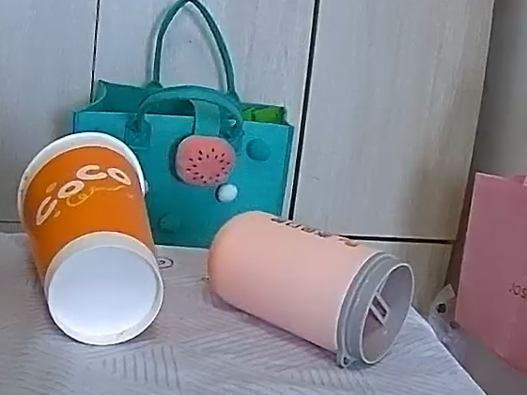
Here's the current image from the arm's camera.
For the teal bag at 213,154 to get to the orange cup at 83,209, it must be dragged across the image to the left.
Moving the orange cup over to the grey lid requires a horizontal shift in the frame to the right.
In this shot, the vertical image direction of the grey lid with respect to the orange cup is down.
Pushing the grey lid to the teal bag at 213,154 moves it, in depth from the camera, farther
